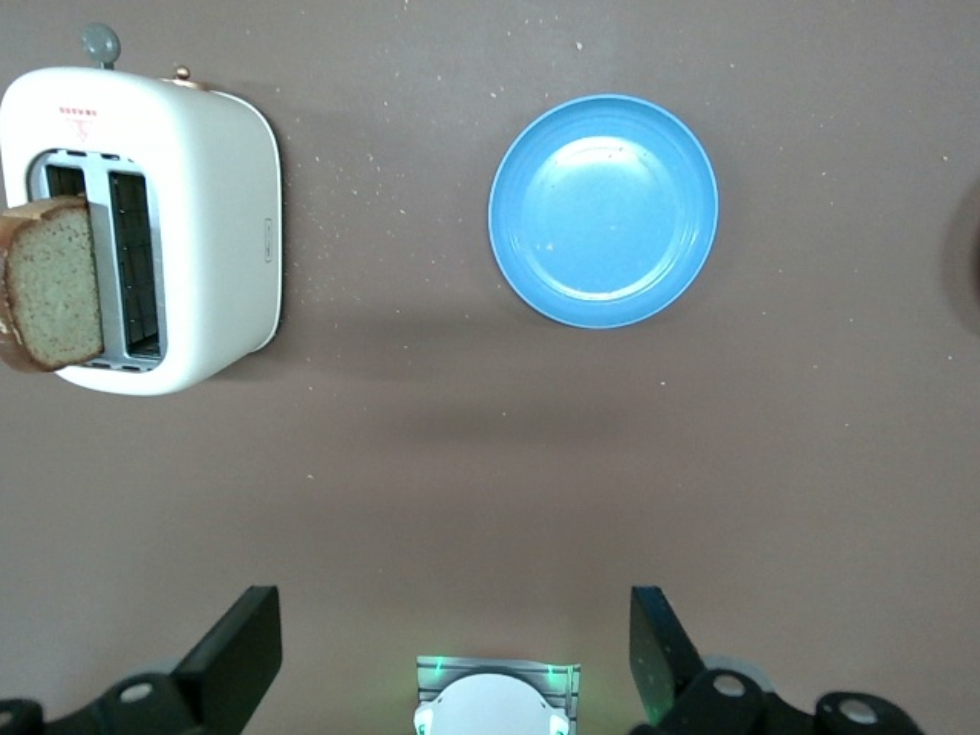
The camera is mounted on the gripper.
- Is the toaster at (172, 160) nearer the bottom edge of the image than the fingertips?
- No
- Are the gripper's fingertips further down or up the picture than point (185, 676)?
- Up
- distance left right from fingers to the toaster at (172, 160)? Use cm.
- Left 20.1 centimeters
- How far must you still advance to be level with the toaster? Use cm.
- 23.7 centimeters
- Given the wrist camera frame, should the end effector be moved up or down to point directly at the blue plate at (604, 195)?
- Up
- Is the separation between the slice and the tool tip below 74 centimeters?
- Yes
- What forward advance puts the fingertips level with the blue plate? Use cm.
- 38.1 centimeters
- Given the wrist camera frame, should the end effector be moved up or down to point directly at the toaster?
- Up
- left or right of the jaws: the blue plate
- Right
